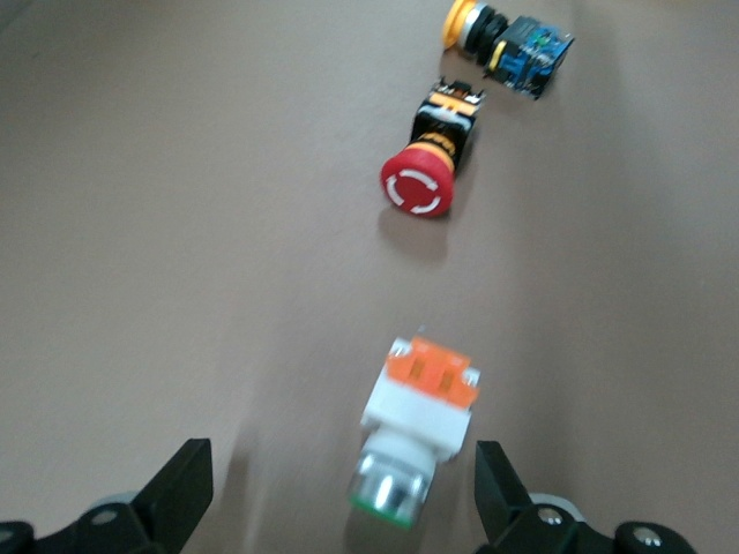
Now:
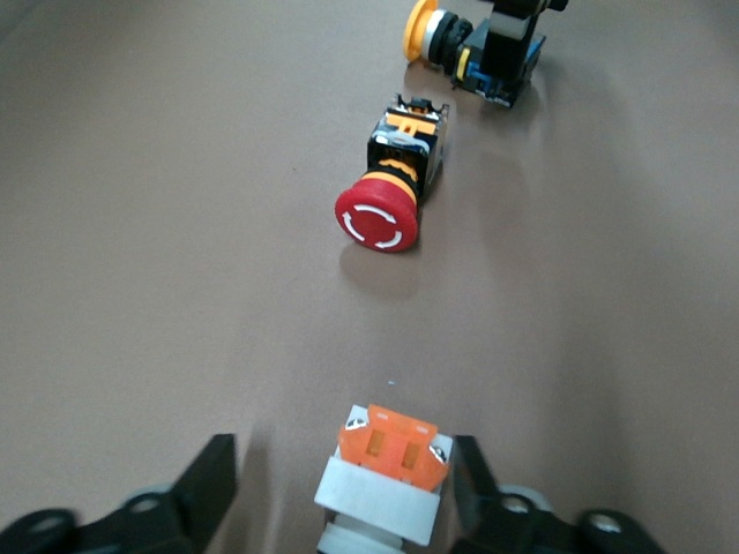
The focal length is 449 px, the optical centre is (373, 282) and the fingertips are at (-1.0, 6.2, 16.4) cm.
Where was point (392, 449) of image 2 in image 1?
[431, 374]
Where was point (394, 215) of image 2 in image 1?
[435, 182]
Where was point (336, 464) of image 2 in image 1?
[382, 385]
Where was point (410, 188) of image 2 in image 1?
[449, 161]
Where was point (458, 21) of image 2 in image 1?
[496, 15]
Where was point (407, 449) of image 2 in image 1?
[443, 375]
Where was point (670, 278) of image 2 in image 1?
[665, 262]
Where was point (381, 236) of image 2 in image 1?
[420, 200]
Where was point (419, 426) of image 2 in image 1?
[455, 357]
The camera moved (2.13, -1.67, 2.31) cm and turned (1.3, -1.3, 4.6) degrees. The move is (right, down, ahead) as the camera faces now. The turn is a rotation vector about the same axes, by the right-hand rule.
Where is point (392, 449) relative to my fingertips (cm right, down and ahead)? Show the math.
Same point in image 1: (431, 374)
Lens distortion: small
Without the rotation = (431, 374) rotated by (-1.3, 1.3, -4.6) degrees = (449, 380)
Disparity in y = 380 - 449 = -69 px
Pixels from centre = 380 - 282 = 98 px
Depth = (focal length * move down - pixels from centre * move ahead) / disparity = (449 * (-1.67) - 98 * 2.31) / (-69) = (-749.83 - 226.38) / (-69) = -976.21 / (-69) = 14.1 cm
Right of the camera = (x - centre x) * depth / focal length = (392 - 373) * 14.1 / 449 = 0.6 cm
Down from the camera = (y - centre y) * depth / focal length = (449 - 282) * 14.1 / 449 = 5.2 cm
Offset = (right, down, depth) - fingertips = (0.6, 5.2, 14.1) - (-1.0, 6.2, 16.4) = (1.6, -1.0, -2.3) cm
Between the fingers? maybe
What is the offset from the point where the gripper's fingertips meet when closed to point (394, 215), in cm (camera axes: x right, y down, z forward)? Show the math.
Same point in image 1: (435, 182)
Lens distortion: small
Without the rotation = (435, 182) rotated by (-1.3, 1.3, -4.6) degrees = (437, 187)
Disparity in x = 437 - 394 = 43 px
Pixels from centre = 437 - 373 = 64 px
Depth = (focal length * move right - pixels from centre * move ahead) / disparity = (449 * 2.13 - 64 * 2.31) / 43 = (956.37 - 147.84) / 43 = 808.53 / 43 = 18.8 cm
Right of the camera = (x - centre x) * depth / focal length = (394 - 373) * 18.8 / 449 = 0.9 cm
Down from the camera = (y - centre y) * depth / focal length = (215 - 282) * 18.8 / 449 = -2.8 cm
Offset = (right, down, depth) - fingertips = (0.9, -2.8, 18.8) - (-1.0, 6.2, 16.4) = (1.9, -9.0, 2.4) cm
Between the fingers? no
